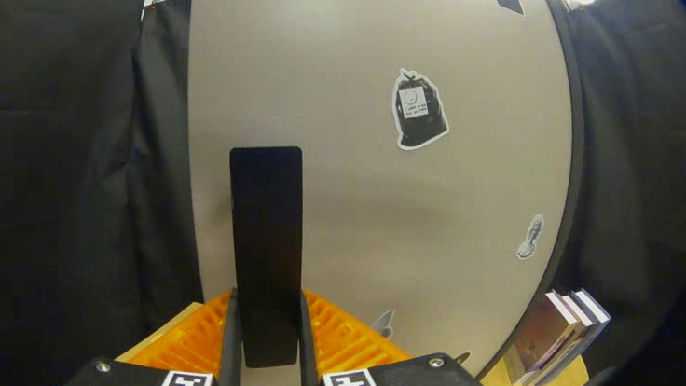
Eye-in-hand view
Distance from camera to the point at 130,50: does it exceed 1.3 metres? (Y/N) N
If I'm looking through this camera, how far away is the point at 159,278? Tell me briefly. Seen from the camera, the point at 159,278 lies at a depth of 0.872 metres.
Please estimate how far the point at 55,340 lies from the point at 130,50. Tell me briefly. Going straight from the point at 55,340 to the point at 130,50 covers 1.236 metres.
